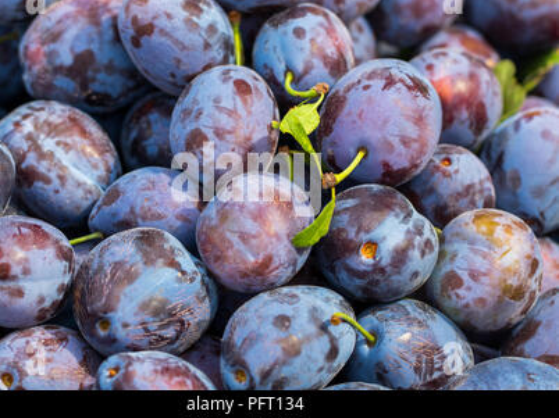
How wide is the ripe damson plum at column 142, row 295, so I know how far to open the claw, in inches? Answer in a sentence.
The ripe damson plum at column 142, row 295 is roughly 1.4 in across.
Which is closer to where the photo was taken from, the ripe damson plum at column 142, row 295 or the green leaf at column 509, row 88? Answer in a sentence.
Of the ripe damson plum at column 142, row 295 and the green leaf at column 509, row 88, nearest the camera position is the ripe damson plum.
